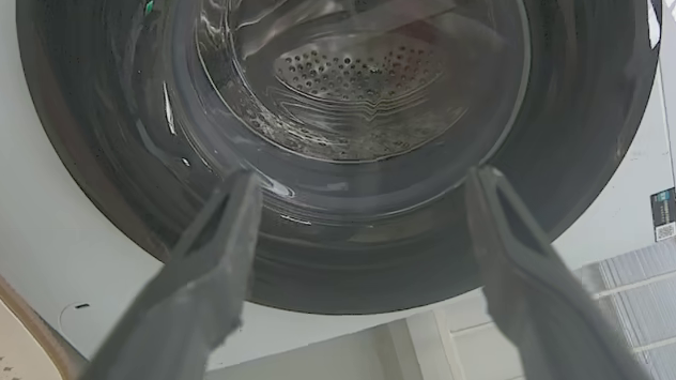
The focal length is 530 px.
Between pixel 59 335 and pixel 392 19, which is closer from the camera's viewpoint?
pixel 392 19

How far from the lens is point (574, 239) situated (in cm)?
53.4

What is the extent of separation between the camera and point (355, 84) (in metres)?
0.500

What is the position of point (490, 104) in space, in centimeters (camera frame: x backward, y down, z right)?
(-47.1, -7.8, 13.9)

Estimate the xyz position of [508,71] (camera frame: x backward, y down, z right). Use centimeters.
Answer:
(-44.3, -10.3, 14.8)

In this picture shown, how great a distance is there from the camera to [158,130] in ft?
1.546

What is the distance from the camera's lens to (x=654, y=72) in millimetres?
386

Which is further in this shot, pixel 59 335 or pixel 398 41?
pixel 59 335

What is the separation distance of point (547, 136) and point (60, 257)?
0.510 meters

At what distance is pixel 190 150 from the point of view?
1.614ft

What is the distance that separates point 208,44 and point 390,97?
0.579ft

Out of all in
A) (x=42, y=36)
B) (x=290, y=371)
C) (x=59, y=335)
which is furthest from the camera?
(x=290, y=371)

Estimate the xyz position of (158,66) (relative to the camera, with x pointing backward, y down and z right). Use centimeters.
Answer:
(-45.8, -10.7, -15.4)

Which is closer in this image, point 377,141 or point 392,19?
point 392,19

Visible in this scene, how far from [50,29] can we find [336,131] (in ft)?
0.852

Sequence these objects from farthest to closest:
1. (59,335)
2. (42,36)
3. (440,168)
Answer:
(59,335) > (440,168) > (42,36)

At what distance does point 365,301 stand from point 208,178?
0.201 metres

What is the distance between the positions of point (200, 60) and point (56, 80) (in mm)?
119

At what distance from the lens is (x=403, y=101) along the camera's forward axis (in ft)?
1.656

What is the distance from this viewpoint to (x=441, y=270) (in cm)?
52.5

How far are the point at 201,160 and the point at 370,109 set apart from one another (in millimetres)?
167

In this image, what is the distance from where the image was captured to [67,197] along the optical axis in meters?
0.534

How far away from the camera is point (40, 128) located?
48.8cm
